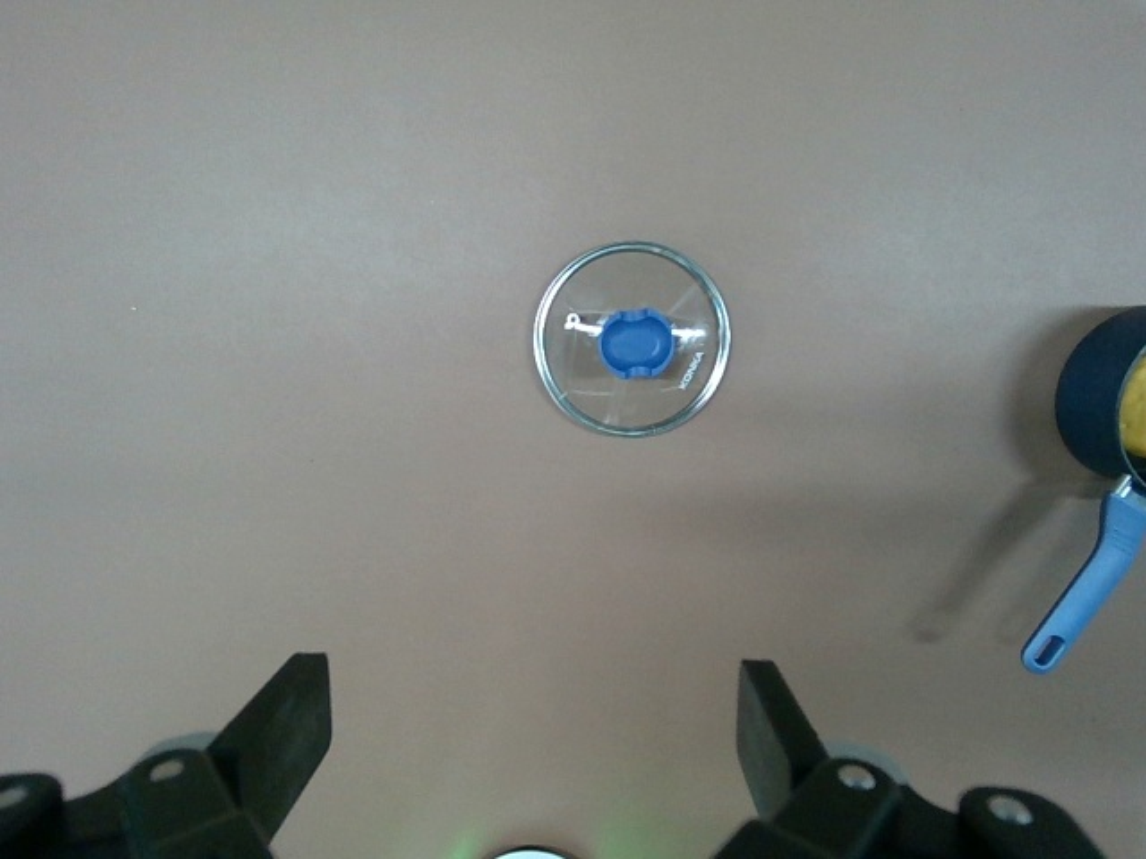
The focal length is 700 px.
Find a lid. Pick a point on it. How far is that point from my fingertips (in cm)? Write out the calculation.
Where the fingertips would meet: at (535, 699), depth ~ 16.4 cm
Lid: at (631, 330), depth ~ 56.3 cm
Ahead = object depth - fingertip depth = 56.3 - 16.4 = 39.9 cm
Right of the fingertips ~ 5.3 cm
Down from the fingertips ~ -14.9 cm
Straight-line distance = sqrt(ahead**2 + right**2 + down**2) = sqrt(39.9**2 + 5.3**2 + (-14.9)**2) = 42.9 cm
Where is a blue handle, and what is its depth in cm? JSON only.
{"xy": [1077, 603], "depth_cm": 56.8}
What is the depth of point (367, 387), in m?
0.63
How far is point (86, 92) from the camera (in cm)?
58.4
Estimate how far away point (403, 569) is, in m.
0.66
